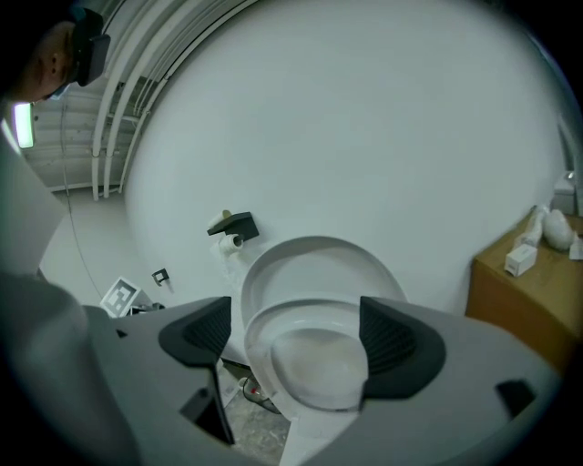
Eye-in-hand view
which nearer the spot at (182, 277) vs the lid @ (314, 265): The lid @ (314, 265).
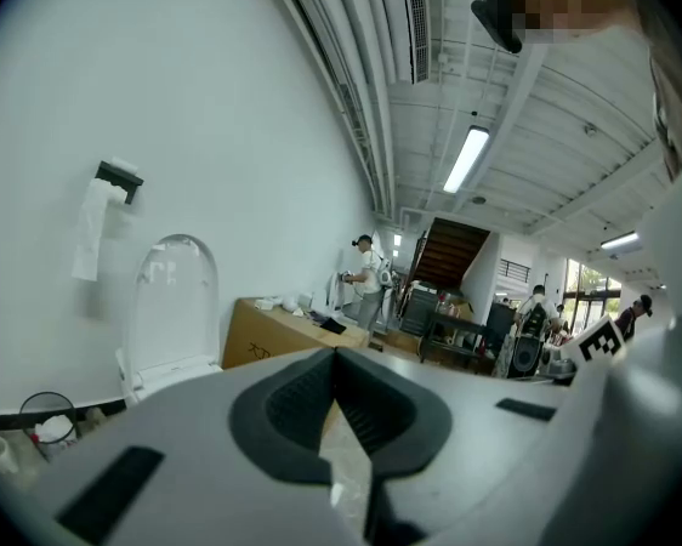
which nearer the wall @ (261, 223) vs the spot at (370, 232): The wall @ (261, 223).
